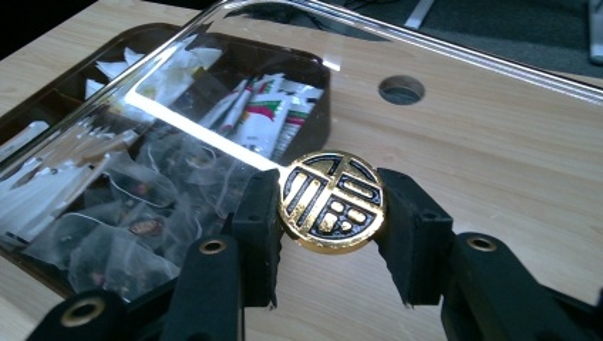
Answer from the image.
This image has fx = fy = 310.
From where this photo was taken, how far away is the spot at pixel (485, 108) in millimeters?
311
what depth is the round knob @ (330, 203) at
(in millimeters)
89
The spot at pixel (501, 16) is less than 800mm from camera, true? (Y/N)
N
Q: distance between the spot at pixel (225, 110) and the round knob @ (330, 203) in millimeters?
207
